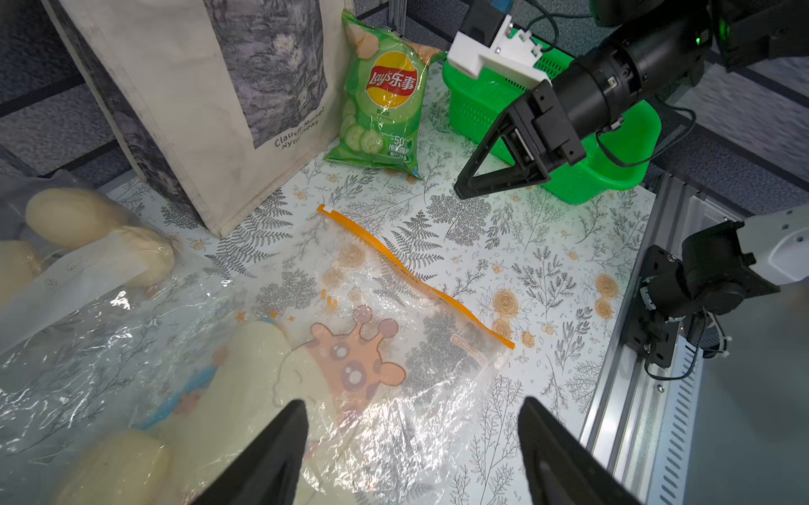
Question: how far left-right is the orange zip strip relative to the hand
I need it in cm.
Answer: Left: 11 centimeters.

